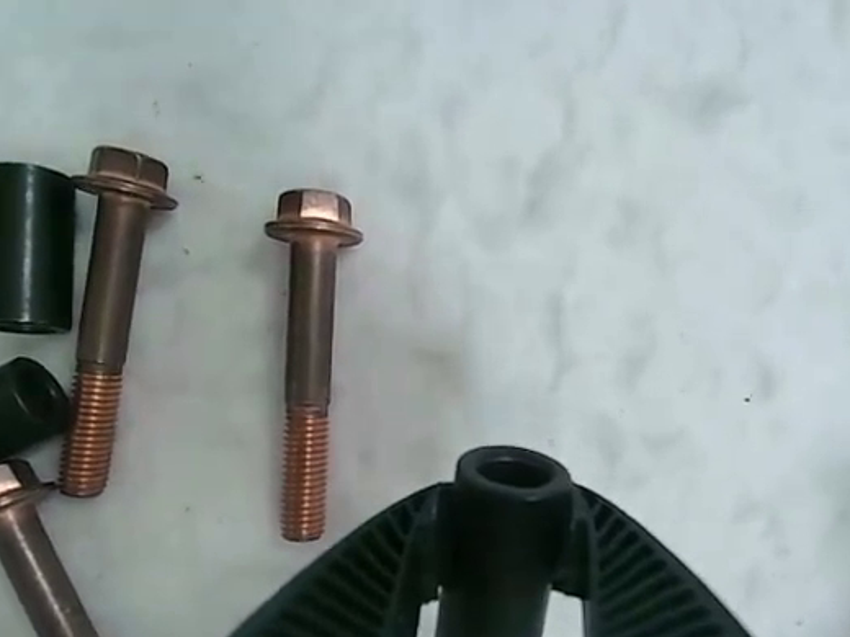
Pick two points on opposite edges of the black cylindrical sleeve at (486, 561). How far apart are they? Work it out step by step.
Real size ≈ 1.9 cm
Opposite edges: (439, 551), (550, 576)
Size in the image = √((550 - 439)² + (576 - 551)²) = 114 px
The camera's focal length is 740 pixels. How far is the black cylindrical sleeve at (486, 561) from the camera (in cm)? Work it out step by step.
Distance = focal length · real size / size in the image = 740 · 1.9 / 114 = 12.3 cm
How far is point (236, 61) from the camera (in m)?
0.166
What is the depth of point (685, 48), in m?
0.166
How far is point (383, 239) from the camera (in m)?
0.164
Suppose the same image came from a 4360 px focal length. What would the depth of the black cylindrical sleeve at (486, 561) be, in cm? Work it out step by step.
Distance = focal length · real size / size in the image = 4360 · 1.9 / 114 = 72.7 cm
